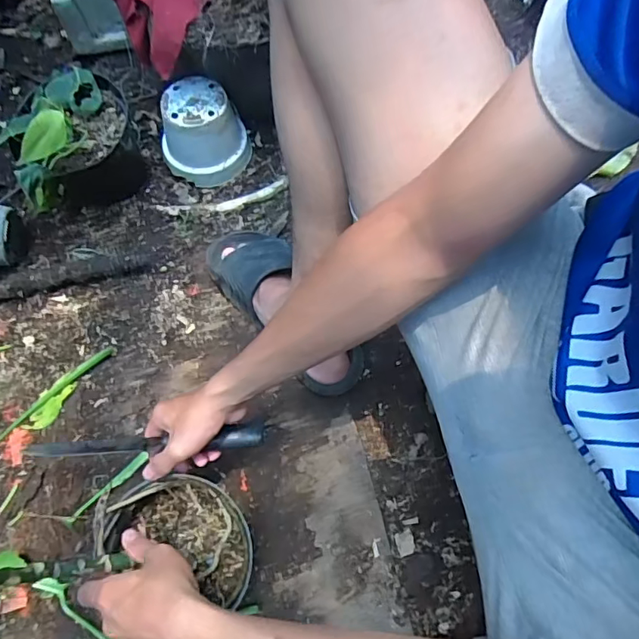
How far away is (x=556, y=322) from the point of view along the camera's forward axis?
0.383 metres

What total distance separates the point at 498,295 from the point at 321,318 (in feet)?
0.455

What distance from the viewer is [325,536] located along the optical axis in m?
0.625

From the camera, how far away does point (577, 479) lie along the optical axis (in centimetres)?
35.0

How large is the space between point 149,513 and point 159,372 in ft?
0.640

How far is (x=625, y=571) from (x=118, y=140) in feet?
2.483

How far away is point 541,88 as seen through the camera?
0.271m

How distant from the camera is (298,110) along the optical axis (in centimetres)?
44.2

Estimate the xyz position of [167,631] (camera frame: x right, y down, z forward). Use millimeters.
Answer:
(-108, 222, 352)

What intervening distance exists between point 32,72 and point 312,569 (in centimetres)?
95.8

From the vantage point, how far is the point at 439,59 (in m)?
0.367

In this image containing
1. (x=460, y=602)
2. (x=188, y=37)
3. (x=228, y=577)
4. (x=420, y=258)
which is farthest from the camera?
(x=188, y=37)

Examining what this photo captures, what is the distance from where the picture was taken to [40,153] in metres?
0.661

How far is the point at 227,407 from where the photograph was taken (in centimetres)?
49.7

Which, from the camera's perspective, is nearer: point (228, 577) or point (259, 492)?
point (228, 577)

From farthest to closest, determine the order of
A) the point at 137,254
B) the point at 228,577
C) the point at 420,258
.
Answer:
the point at 137,254 > the point at 228,577 > the point at 420,258

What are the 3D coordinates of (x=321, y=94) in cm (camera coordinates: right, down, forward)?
(0.1, -18.4, 42.3)

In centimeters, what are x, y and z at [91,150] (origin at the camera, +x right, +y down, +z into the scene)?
(-32.0, -23.5, 70.7)

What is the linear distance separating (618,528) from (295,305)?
27.3cm

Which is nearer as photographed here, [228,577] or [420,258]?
[420,258]

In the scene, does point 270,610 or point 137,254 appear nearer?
point 270,610

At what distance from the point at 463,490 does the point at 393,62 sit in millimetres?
340

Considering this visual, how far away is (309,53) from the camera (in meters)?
0.412
